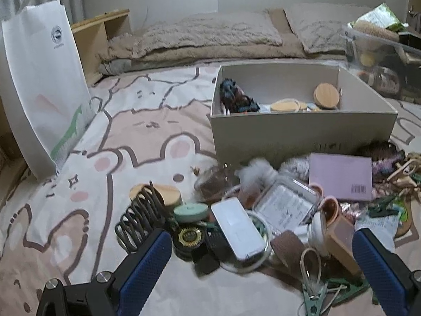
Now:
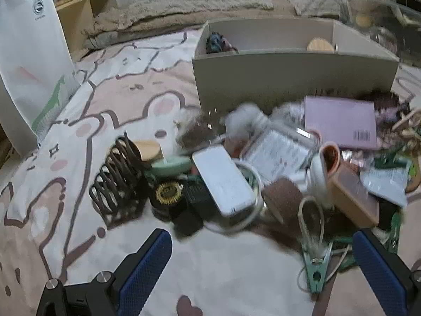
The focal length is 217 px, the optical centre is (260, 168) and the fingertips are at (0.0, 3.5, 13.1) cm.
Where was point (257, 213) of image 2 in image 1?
[266, 257]
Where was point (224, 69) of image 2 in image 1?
[239, 127]
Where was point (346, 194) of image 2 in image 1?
[340, 245]
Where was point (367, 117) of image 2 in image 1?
[364, 171]
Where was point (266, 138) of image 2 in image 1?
[275, 191]
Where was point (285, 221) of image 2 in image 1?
[289, 266]
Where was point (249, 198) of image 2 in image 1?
[260, 245]
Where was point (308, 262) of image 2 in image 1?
[307, 298]
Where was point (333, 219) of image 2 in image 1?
[329, 263]
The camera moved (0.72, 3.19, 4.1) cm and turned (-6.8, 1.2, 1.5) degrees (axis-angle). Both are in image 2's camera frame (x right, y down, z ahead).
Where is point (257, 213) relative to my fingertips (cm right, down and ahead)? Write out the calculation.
Same point in image 1: (266, 257)
Lens distortion: too large to triangulate
Estimated depth ≈ 21.1 cm
Right of the camera = (x − centre x) × depth ÷ focal length = (257 − 260) × 21.1 ÷ 217 = -0.3 cm
Down from the camera = (y − centre y) × depth ÷ focal length = (213 − 168) × 21.1 ÷ 217 = 4.4 cm
Offset = (right, down, depth) − fingertips = (-0.3, 4.4, 21.1) − (0.0, 3.5, 13.1) = (-0.3, 0.9, 8.0) cm
Between the fingers? no
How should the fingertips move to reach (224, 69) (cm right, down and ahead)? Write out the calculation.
Same point in image 1: (239, 127)
Lens distortion: too large to triangulate
Estimated depth ≈ 24.5 cm
Right of the camera ≈ -4.4 cm
Down from the camera ≈ -12.2 cm
Offset = (right, down, depth) − fingertips = (-4.4, -12.2, 24.5) − (0.0, 3.5, 13.1) = (-4.4, -15.7, 11.4) cm
Between the fingers? no
